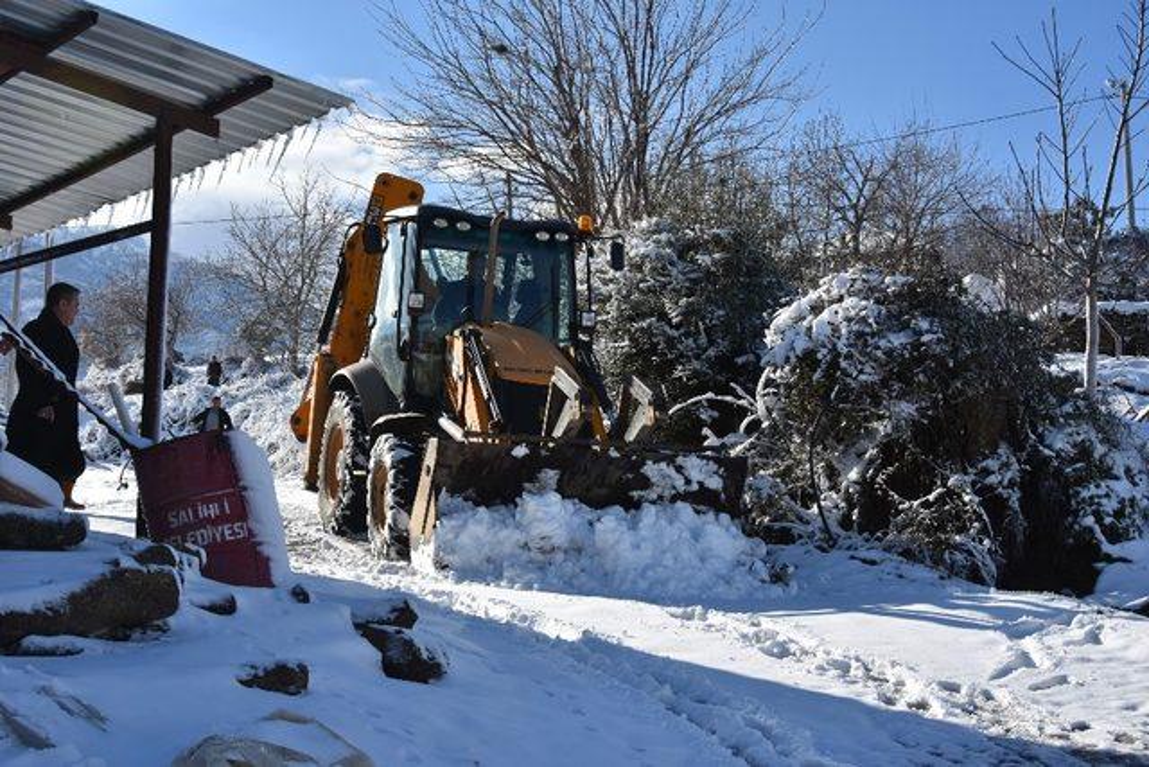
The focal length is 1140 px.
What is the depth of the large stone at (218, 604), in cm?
393.2
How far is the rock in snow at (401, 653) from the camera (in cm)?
405.5
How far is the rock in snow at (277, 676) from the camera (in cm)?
329.7
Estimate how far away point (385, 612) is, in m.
4.590
